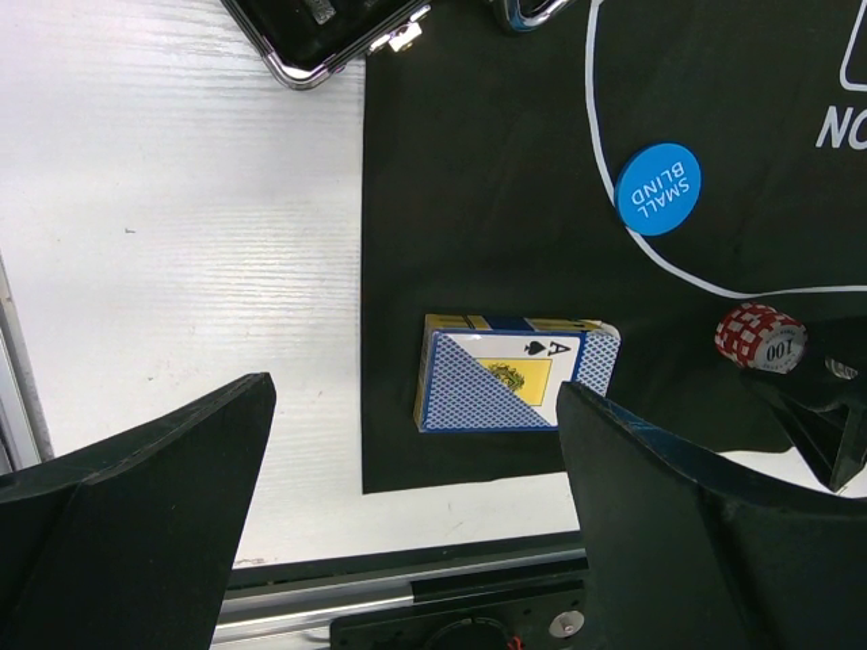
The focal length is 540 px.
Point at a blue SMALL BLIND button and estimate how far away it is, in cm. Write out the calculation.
Pixel: (659, 187)
Opposite edges: (624, 223), (693, 154)
Size in pixels = sqrt((693 - 624)^2 + (223 - 154)^2) = 98 px
Physical size ≈ 5.1 cm
Depth = focal length * physical size / size in pixels = 540 * 5.1 / 98 = 28.1 cm
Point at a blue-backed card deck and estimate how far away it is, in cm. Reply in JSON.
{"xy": [516, 392], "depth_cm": 30.7}
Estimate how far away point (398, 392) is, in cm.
31.5
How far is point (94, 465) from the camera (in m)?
0.083
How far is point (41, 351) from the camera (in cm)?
26.4
